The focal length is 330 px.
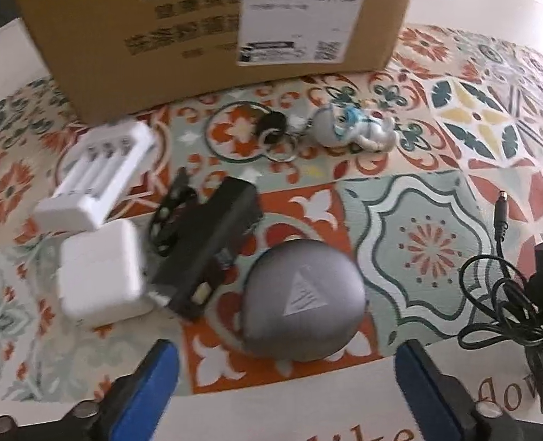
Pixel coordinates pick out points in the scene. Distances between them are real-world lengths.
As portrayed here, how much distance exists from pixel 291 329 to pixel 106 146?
153 millimetres

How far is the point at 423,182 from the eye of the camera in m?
0.189

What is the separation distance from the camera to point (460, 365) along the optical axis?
14.0 cm

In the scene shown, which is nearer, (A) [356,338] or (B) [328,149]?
(A) [356,338]

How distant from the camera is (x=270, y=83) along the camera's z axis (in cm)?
22.7

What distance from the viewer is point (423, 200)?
0.601 feet

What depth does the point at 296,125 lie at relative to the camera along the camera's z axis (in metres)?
0.205

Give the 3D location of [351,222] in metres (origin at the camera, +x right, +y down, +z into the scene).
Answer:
(0.043, 0.001, 0.176)

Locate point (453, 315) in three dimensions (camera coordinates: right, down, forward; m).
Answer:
(0.098, 0.049, 0.152)

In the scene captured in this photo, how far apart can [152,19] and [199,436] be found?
220 millimetres

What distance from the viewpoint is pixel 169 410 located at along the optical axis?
13.4 cm

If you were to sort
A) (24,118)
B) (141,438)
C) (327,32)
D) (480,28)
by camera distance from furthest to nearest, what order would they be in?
(480,28), (24,118), (327,32), (141,438)

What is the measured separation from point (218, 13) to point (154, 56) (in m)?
0.046

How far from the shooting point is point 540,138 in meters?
0.215

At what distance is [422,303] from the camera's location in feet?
0.510

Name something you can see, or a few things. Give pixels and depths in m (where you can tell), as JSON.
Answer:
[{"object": "black rectangular block", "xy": [211, 249], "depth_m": 0.142}, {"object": "keyring", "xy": [271, 132]}, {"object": "white square charger", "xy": [101, 273], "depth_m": 0.136}, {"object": "white battery charger", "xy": [97, 175], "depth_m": 0.170}, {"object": "large cardboard box", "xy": [205, 1], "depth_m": 0.152}, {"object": "grey rounded case", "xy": [303, 302], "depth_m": 0.130}]

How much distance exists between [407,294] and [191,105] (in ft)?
0.608

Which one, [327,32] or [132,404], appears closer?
[132,404]
